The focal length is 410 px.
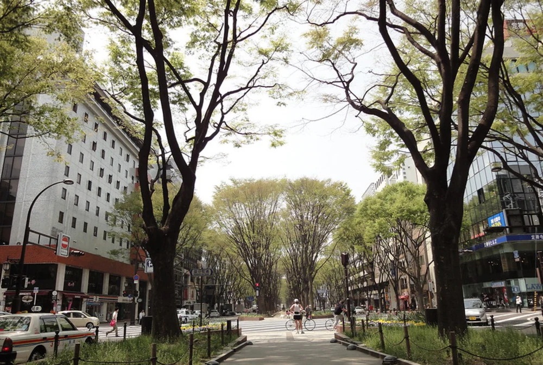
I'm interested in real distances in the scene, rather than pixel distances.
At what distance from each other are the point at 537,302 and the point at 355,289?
164 feet

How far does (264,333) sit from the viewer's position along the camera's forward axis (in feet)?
68.5

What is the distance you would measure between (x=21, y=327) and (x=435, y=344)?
9403mm

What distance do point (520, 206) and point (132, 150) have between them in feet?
143

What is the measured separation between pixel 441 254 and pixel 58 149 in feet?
112

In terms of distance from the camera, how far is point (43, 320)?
10297 mm

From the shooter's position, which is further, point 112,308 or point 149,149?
point 112,308

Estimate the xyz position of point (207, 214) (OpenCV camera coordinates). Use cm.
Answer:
(-556, 277, 3538)

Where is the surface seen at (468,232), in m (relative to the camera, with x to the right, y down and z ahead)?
(20.47, 5.17, 42.25)

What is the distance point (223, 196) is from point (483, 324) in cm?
2019

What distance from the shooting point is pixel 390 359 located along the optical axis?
8.89 metres

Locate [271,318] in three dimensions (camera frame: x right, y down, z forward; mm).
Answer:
(-27, 13590, 40750)

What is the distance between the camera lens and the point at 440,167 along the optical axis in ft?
32.2

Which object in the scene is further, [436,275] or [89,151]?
[89,151]

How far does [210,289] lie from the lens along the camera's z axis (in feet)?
76.2

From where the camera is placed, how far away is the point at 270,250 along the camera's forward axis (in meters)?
36.6

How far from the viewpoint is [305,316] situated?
103ft

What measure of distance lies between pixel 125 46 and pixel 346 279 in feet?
38.9

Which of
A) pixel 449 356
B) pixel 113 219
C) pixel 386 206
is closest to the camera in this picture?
pixel 449 356

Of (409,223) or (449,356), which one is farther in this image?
(409,223)

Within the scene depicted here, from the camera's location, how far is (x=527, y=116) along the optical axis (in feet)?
43.5

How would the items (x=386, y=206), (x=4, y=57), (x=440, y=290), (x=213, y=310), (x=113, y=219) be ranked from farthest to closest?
(x=213, y=310)
(x=113, y=219)
(x=386, y=206)
(x=4, y=57)
(x=440, y=290)

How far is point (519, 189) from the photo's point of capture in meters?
36.7
